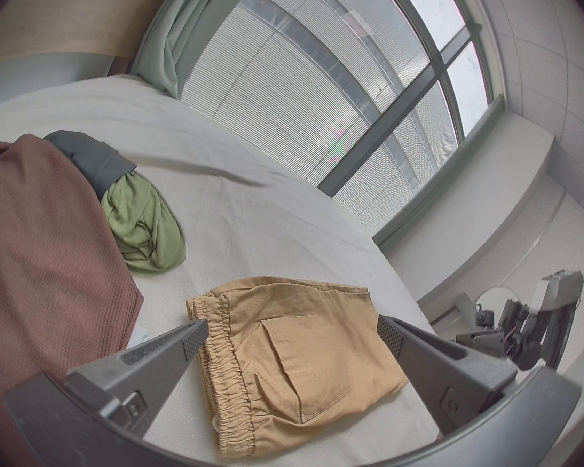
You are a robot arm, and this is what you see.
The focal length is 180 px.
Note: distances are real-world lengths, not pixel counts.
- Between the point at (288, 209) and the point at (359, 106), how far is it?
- 114.3 cm.
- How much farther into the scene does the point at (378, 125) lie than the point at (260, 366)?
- 108.7 cm.
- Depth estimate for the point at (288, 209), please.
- 58.7 cm.
